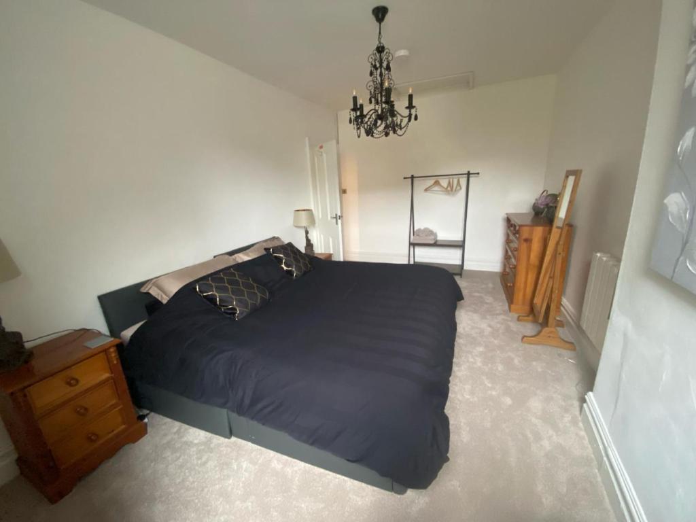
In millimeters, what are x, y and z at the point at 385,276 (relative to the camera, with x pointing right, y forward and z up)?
(351, 2578, -142)

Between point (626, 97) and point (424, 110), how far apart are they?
2.55 m

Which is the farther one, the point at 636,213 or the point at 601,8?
the point at 601,8

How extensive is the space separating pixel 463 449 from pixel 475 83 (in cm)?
400

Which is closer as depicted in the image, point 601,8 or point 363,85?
point 601,8

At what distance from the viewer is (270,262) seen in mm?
2590

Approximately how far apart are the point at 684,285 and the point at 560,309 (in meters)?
2.32

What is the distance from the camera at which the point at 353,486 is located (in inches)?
52.8

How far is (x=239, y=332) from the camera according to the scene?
1.68 metres

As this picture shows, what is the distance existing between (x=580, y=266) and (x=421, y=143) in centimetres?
270

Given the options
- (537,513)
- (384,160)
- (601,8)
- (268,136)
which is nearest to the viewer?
(537,513)

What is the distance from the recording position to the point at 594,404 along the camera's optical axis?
59.4 inches

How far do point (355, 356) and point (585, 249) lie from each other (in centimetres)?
230

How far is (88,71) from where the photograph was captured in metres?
1.71

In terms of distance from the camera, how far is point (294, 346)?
5.01 feet

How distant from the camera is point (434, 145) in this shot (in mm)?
4141

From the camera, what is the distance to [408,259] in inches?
186

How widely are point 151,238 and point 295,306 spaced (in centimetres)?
122

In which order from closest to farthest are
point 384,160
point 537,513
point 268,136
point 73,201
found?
point 537,513 < point 73,201 < point 268,136 < point 384,160

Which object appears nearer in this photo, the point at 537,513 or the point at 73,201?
the point at 537,513

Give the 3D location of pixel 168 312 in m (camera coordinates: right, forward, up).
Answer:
(-1.16, 1.79, -0.33)

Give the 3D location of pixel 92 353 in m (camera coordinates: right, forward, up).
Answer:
(-1.31, 1.42, -0.47)

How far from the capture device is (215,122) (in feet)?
8.37
